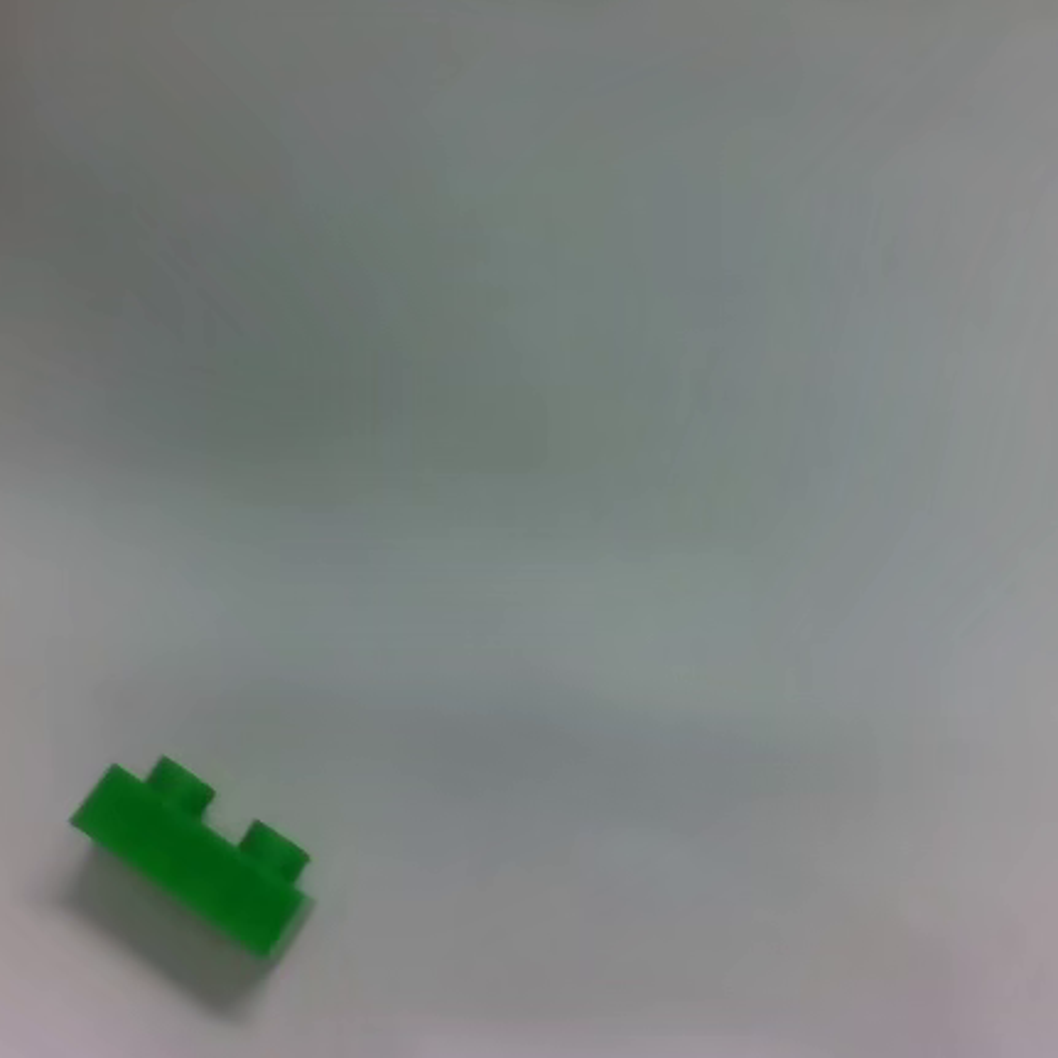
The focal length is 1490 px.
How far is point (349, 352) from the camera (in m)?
0.23
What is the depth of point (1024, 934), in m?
0.20
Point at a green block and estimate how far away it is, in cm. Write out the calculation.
Pixel: (133, 818)
Edge pixels: (102, 778), (301, 918)
Size in pixels = √((301 − 102)² + (918 − 778)²) = 243 px
Physical size ≈ 3.2 cm
Distance = focal length × physical size ÷ size in pixels = 1490 × 3.2 ÷ 243 = 19.6 cm
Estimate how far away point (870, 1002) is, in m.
0.20
